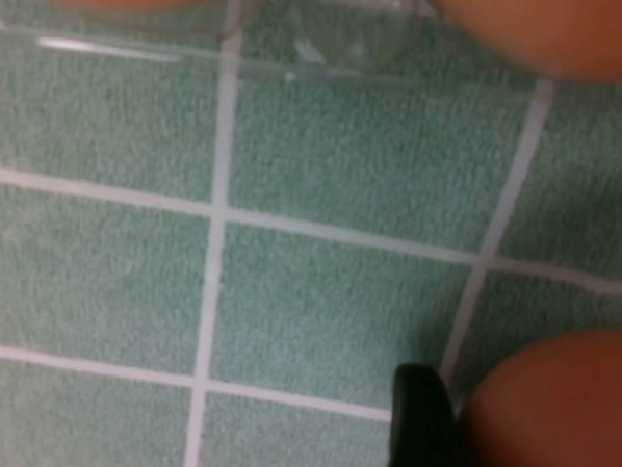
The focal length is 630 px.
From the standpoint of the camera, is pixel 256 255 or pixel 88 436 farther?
pixel 88 436

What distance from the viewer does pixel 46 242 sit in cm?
12.1

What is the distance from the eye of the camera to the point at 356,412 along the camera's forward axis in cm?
13.6

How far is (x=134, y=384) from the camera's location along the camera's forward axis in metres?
0.136

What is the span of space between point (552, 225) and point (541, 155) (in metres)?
0.014

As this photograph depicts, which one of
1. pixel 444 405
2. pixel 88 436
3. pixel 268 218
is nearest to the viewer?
pixel 444 405

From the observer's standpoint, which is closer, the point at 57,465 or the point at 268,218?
the point at 268,218

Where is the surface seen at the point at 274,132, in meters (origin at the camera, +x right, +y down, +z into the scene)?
(-0.006, -0.017, 0.109)

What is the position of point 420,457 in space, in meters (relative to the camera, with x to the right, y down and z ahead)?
(0.014, 0.028, 0.079)

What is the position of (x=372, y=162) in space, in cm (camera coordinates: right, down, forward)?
(1.1, -1.2, 11.0)

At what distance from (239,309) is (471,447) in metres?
0.052

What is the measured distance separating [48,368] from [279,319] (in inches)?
2.04

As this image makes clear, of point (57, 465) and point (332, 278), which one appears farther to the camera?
point (57, 465)

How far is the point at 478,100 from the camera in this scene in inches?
4.13

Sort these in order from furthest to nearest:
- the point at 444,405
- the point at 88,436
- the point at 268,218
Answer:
1. the point at 88,436
2. the point at 268,218
3. the point at 444,405

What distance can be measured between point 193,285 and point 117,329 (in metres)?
0.020

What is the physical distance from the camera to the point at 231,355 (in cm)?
13.1

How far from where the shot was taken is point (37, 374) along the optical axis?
136 mm

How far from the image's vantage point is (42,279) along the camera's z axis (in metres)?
0.125

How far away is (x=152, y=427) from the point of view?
141mm

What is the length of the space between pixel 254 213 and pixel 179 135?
0.019m

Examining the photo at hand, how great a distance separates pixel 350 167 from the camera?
0.111m
